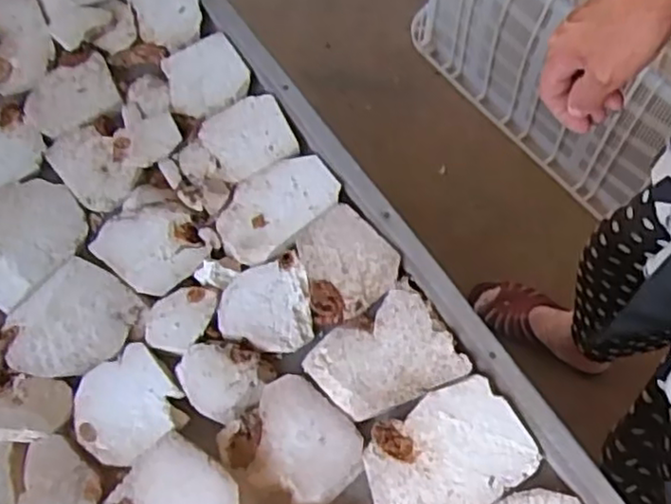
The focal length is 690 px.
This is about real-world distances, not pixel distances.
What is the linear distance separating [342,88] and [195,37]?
2.259 feet

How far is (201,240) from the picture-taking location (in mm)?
488

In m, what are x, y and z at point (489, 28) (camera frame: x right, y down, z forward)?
(0.249, -0.361, 1.113)

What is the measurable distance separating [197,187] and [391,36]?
0.920m

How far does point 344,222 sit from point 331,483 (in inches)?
6.83

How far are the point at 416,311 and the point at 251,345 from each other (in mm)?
110

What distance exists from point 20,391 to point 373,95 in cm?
90.4

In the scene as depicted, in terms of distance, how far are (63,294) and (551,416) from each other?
33.3 cm

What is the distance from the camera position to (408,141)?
3.925 feet

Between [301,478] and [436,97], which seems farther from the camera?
[436,97]

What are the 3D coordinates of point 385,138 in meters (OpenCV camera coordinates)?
(0.086, -0.196, 1.192)

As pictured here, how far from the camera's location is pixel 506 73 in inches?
44.96

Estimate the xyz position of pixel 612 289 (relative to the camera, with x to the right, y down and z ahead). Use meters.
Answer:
(0.284, 0.038, 0.703)

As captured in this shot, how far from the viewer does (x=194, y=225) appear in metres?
0.491

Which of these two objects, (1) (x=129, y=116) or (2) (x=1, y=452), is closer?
(2) (x=1, y=452)

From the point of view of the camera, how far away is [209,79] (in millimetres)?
533

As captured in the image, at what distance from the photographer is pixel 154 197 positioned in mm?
503

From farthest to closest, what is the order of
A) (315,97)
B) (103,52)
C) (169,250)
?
(315,97), (103,52), (169,250)

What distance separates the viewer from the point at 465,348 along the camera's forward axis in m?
0.438

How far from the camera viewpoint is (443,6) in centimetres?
120.5

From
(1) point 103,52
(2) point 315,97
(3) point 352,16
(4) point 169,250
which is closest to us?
(4) point 169,250

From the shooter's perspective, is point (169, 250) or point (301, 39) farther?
point (301, 39)

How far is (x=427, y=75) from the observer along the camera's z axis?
1287mm
